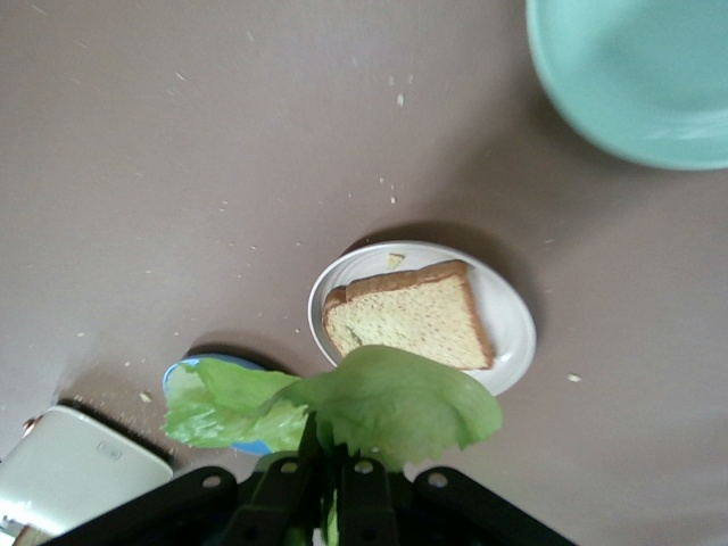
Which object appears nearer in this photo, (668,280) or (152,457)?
(668,280)

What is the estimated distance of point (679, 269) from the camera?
31.4 cm

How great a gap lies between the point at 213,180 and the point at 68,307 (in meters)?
0.330

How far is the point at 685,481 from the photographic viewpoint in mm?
457

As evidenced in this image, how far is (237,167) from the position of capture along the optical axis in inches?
14.05

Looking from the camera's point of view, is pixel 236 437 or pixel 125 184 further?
pixel 125 184

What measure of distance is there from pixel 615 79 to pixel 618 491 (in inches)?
18.25

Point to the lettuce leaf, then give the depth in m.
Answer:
(375, 410), 0.144 m

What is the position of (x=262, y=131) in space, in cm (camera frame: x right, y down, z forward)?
(-7.9, -10.8, 33.1)

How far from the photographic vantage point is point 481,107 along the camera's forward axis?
0.916 ft

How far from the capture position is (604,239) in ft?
1.031

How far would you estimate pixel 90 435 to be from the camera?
71.3 centimetres

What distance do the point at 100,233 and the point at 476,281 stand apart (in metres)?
0.377

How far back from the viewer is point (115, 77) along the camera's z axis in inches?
13.14

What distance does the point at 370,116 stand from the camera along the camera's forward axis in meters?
0.303

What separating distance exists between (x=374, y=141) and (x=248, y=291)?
21.5cm

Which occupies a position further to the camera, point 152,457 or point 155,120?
point 152,457

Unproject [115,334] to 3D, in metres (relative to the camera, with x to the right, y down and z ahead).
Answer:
(-0.324, 0.077, 0.563)
